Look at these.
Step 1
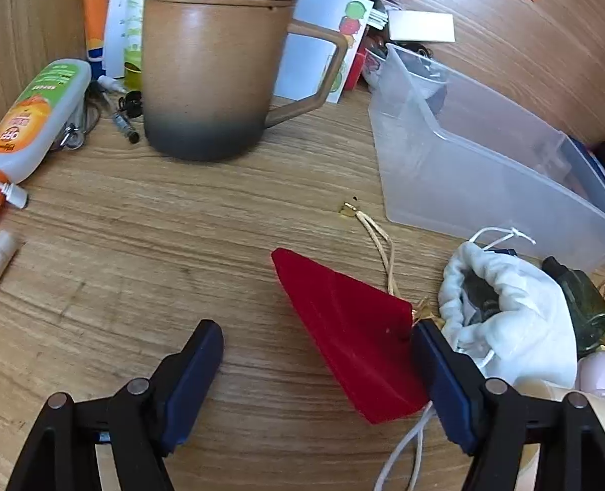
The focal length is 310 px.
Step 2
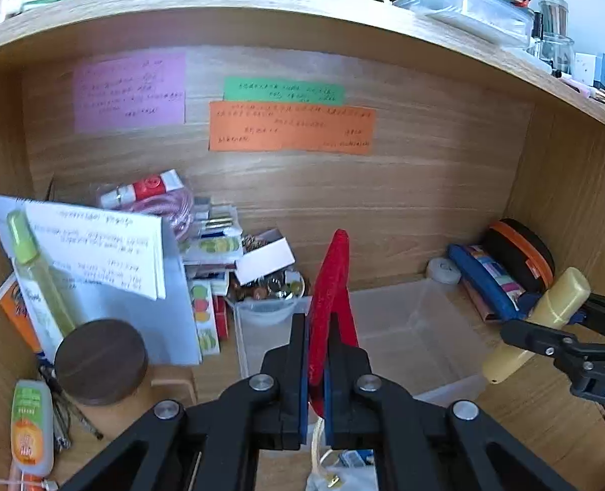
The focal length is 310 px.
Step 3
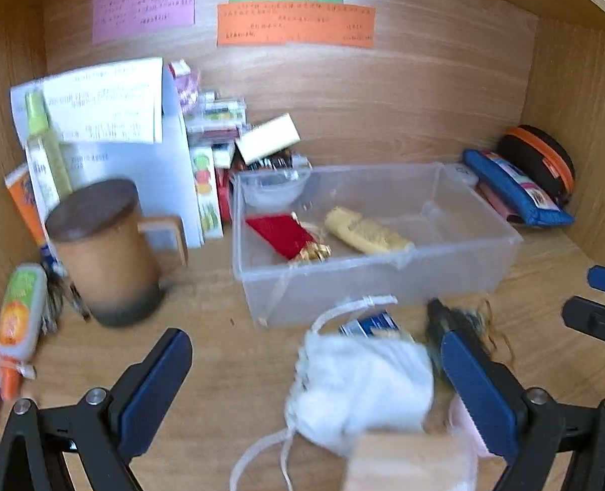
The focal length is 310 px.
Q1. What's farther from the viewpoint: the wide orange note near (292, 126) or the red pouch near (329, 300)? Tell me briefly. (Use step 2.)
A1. The wide orange note is the farther one.

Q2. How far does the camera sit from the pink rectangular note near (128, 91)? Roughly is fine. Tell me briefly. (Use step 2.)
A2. About 281 mm from the camera.

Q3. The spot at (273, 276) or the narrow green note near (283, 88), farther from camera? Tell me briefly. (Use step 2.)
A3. The spot at (273, 276), by depth.

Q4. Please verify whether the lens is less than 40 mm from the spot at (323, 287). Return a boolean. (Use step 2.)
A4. False

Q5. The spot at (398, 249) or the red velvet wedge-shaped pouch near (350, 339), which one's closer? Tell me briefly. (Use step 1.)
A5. The red velvet wedge-shaped pouch near (350, 339) is nearer the lens.

